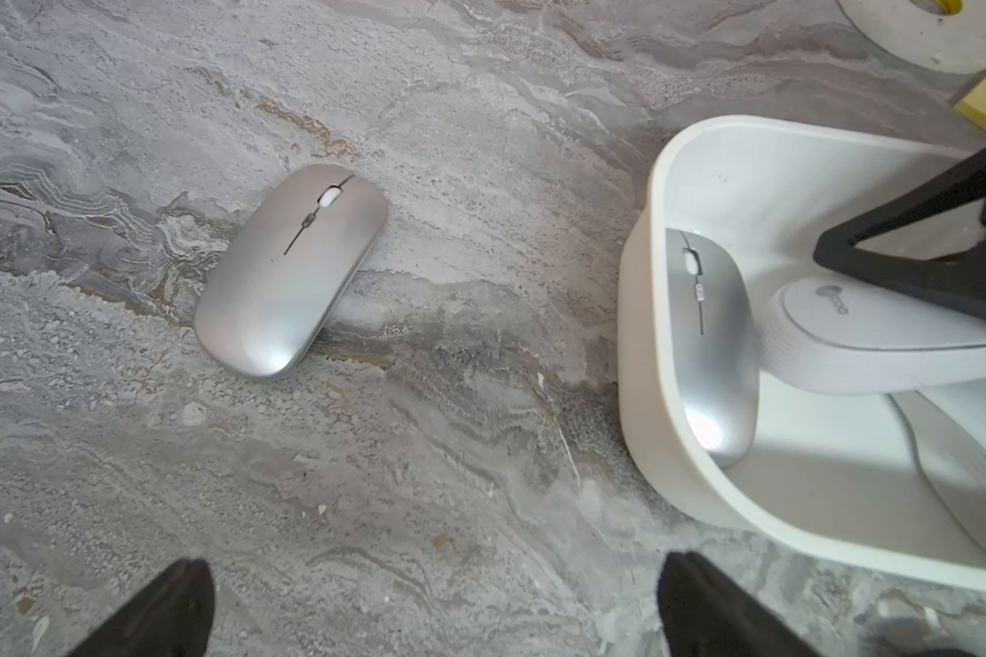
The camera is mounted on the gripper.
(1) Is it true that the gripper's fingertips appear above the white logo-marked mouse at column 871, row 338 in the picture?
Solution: No.
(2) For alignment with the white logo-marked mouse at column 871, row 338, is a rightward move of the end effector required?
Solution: Yes.
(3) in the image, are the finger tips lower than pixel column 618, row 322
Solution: Yes.
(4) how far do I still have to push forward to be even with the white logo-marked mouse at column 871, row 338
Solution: Approx. 90 mm.
